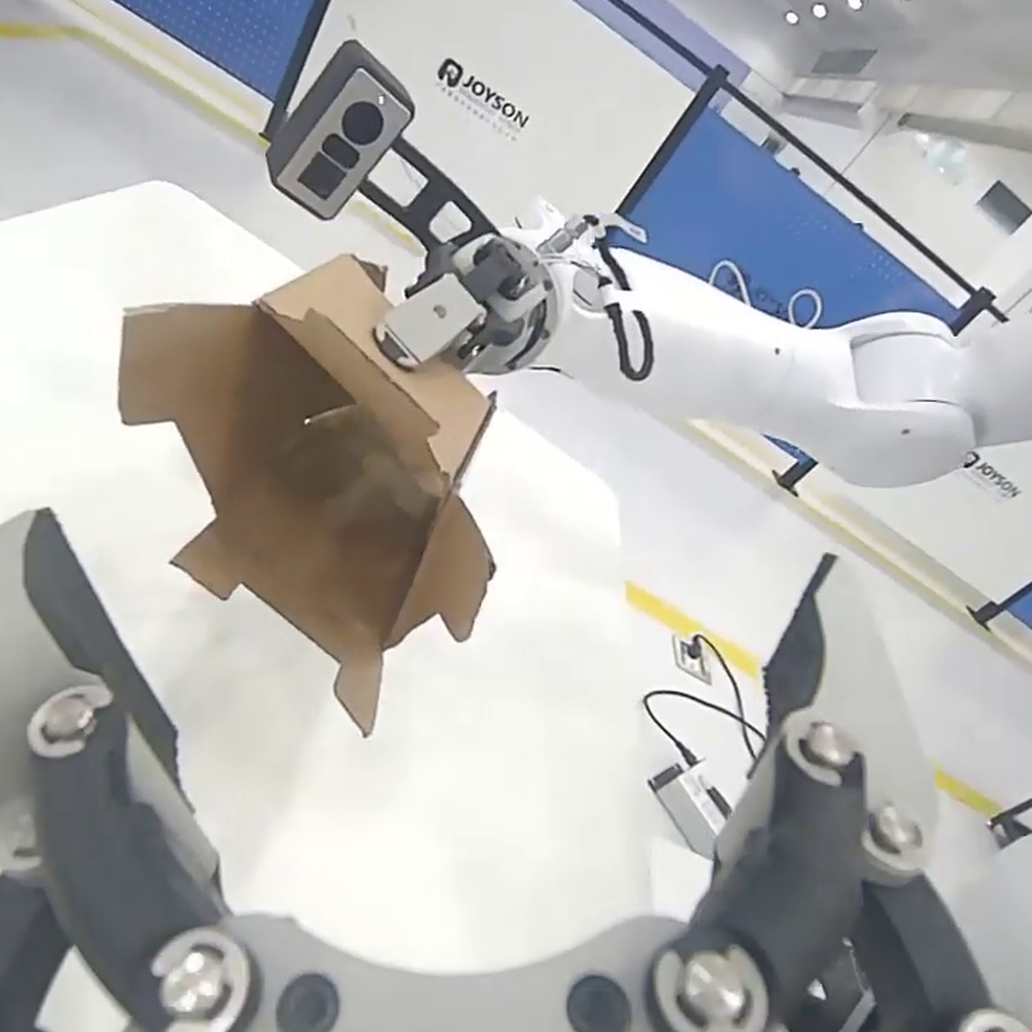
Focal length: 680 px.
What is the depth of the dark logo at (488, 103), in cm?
261.5
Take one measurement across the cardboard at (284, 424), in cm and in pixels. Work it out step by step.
Physical size ≈ 12.5 cm
Opposite edges: (167, 305), (475, 617)
Apparent size = √((475 - 167)² + (617 - 305)²) = 438 px
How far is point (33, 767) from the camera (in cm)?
7.3
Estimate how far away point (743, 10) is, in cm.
543.8
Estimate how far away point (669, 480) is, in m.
2.651
